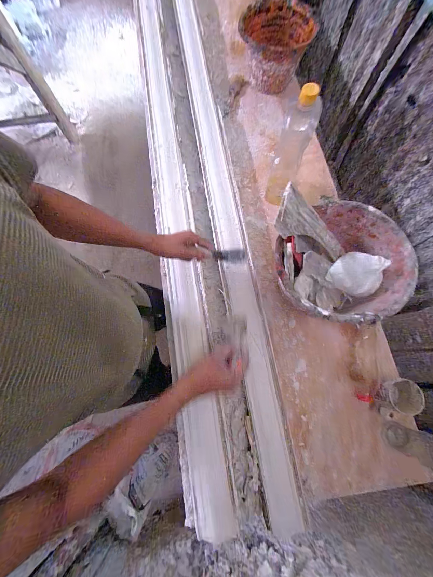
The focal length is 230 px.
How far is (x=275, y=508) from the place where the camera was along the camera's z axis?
49.7 centimetres

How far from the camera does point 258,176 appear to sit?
768 millimetres

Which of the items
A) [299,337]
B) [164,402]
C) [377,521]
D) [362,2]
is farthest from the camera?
[362,2]

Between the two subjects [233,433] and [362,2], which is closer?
[233,433]

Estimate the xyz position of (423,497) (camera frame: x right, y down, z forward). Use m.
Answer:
(0.677, 0.684, 0.733)

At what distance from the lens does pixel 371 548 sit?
617mm

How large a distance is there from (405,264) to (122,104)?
268.4 cm

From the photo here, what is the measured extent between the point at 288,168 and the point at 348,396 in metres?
0.615

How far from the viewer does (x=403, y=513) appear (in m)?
0.702

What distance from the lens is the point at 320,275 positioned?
1.680 ft

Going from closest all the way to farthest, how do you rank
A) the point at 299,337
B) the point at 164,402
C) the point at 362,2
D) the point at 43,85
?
the point at 164,402 → the point at 299,337 → the point at 362,2 → the point at 43,85

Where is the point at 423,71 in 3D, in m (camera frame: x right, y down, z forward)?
(0.748, -0.787, 0.827)

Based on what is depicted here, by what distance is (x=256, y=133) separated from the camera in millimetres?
827

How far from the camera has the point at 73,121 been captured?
184.7 centimetres

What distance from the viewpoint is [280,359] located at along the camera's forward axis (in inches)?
24.21

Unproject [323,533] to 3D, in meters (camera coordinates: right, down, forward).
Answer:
(0.330, 0.753, 0.689)

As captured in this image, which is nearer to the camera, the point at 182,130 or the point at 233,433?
the point at 233,433

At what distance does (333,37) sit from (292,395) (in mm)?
1931

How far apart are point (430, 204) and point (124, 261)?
1.152m

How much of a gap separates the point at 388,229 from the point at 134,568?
132.9 cm

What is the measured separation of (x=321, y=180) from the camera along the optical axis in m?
0.803

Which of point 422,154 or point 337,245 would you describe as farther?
point 422,154

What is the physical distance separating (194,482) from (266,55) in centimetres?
125.2
